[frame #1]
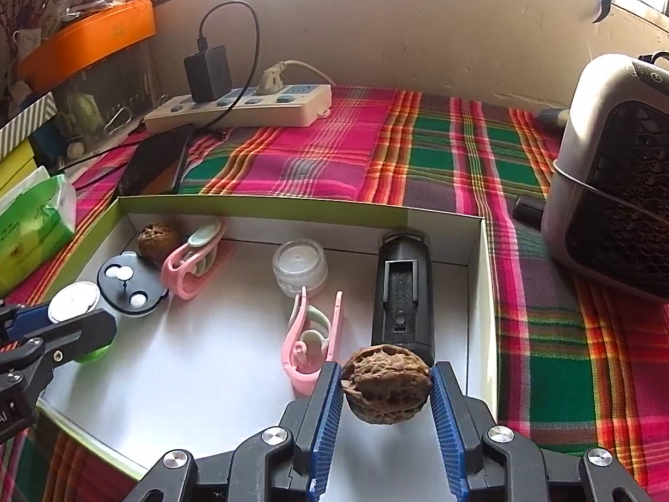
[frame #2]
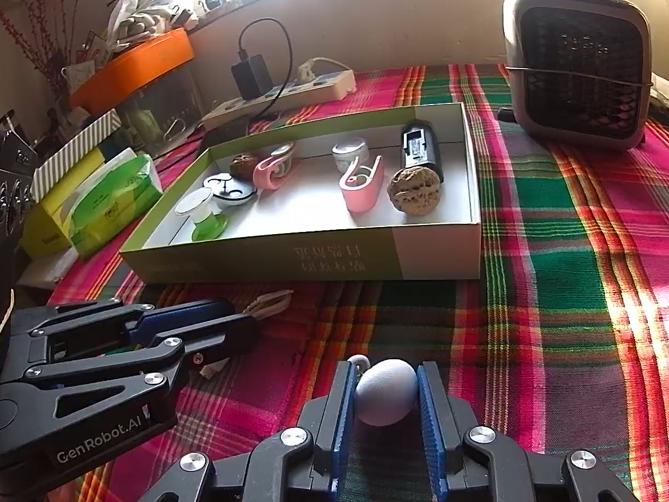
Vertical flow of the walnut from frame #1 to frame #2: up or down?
up
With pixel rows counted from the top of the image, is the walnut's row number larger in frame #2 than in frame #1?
no
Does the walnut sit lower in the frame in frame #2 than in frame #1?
no
